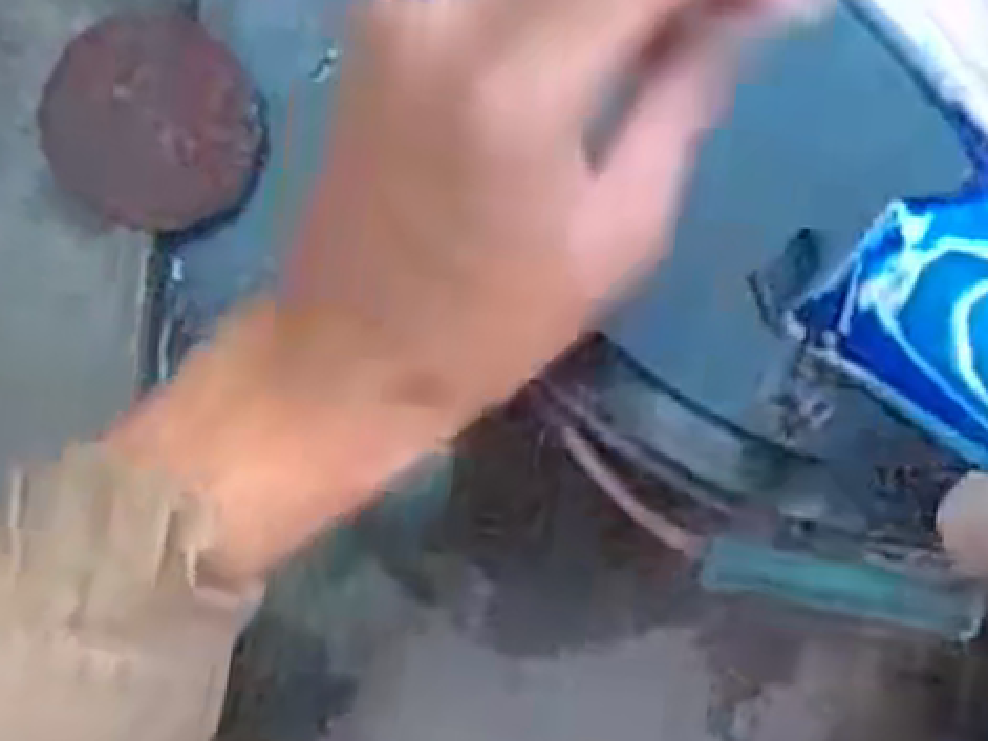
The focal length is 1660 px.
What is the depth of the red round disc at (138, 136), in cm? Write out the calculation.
Edges: (151, 6), (151, 240)
Real size: about 10.3 cm
Size in pixels = 240 - 6 = 234 px
Distance = focal length * real size / size in pixels = 1660 * 10.3 / 234 = 73.1 cm
